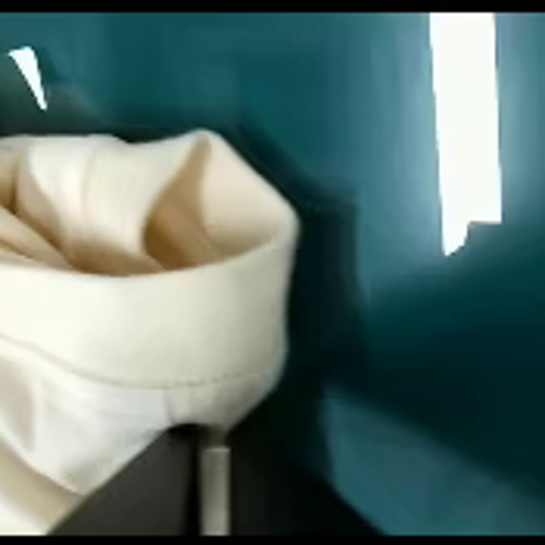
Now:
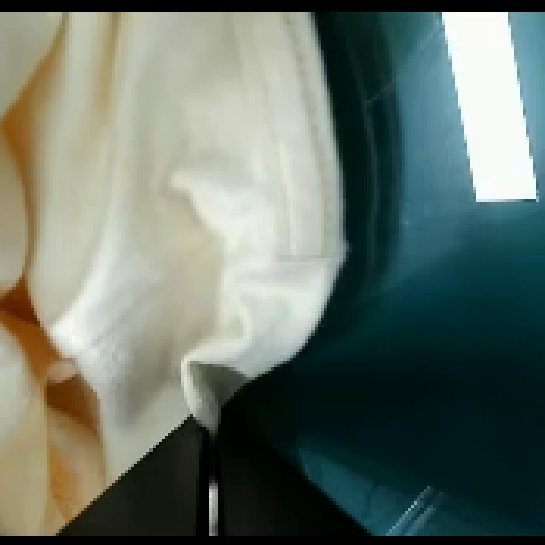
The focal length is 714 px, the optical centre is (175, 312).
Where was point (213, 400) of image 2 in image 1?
moved
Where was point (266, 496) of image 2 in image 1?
on the gripper
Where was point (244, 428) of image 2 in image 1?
on the gripper
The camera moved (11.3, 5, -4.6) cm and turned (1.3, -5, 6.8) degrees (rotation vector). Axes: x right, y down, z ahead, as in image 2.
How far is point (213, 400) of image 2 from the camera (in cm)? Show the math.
In image 1: it moved, so can't triangulate
Estimated depth ≈ 15.0 cm
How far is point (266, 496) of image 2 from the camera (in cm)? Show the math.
In image 1: it moves with the camera, so can't triangulate
Estimated depth ≈ 11.7 cm
